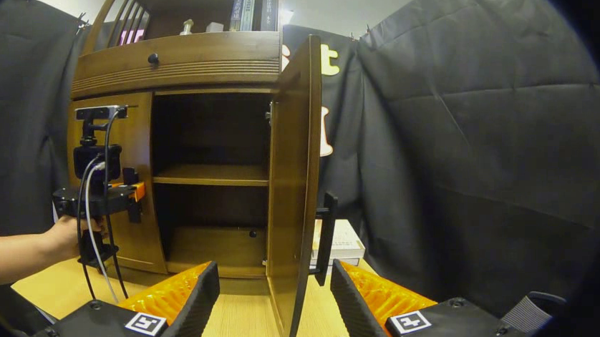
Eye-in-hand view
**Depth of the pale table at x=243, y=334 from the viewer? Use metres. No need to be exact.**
approx. 0.40 m

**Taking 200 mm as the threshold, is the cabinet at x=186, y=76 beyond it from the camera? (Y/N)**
Y

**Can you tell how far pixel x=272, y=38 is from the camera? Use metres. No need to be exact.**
approx. 0.43 m

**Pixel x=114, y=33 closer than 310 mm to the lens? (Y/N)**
N

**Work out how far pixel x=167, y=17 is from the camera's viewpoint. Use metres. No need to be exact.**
approx. 0.66 m

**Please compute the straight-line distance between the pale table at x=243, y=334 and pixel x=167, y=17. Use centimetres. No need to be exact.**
approx. 130 cm

